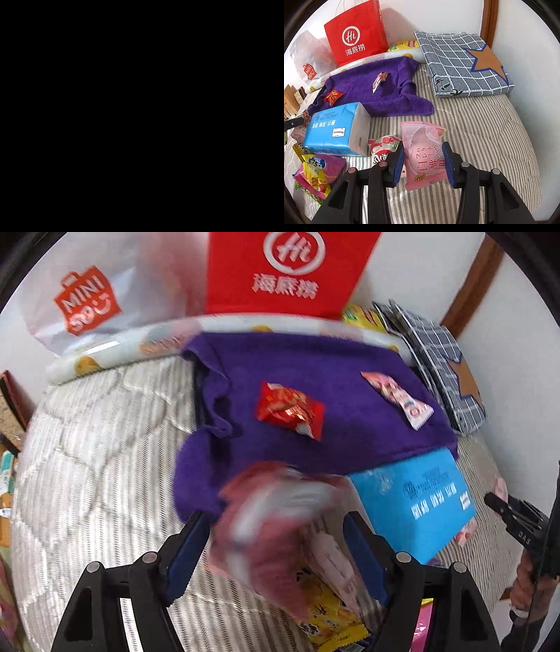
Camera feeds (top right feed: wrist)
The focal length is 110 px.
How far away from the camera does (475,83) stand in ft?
0.75

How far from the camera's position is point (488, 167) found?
0.14m

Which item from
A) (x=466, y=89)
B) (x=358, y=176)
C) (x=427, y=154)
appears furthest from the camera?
(x=466, y=89)

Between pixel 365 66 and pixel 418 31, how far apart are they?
221mm

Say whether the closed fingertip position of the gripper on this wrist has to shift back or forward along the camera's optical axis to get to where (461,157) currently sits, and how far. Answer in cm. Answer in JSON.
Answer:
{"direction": "forward", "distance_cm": 2.6}

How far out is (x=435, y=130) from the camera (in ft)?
0.35

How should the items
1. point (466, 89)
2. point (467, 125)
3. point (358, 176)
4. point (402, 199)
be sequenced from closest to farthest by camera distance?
1. point (358, 176)
2. point (402, 199)
3. point (467, 125)
4. point (466, 89)

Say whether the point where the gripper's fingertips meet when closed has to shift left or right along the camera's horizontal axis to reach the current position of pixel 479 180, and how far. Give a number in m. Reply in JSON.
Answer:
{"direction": "right", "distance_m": 0.041}

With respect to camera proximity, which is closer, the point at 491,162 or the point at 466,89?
the point at 491,162

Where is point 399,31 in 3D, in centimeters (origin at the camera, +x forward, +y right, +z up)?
(34.5, -10.8, 37.6)

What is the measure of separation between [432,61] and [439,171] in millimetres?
226

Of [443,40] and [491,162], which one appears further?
[443,40]

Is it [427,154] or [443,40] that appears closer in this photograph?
[427,154]

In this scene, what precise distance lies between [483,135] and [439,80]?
140 millimetres

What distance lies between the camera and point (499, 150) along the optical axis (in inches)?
6.23

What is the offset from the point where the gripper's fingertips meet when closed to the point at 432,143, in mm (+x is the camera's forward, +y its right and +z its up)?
(-32, 6, 12)

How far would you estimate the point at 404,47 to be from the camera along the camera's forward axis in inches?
13.60

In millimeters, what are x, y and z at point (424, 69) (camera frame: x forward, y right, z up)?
(313, 1, 152)

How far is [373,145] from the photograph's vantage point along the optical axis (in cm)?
15.0

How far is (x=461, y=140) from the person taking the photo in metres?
0.17

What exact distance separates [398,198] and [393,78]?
0.901ft

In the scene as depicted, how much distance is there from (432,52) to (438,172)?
271mm

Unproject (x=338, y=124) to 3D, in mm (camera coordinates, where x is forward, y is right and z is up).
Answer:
(125, -133, -11)

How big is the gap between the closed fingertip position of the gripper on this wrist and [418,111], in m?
0.09

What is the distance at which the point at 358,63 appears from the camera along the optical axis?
28.6cm

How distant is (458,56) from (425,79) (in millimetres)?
133

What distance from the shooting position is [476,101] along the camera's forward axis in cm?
22.9
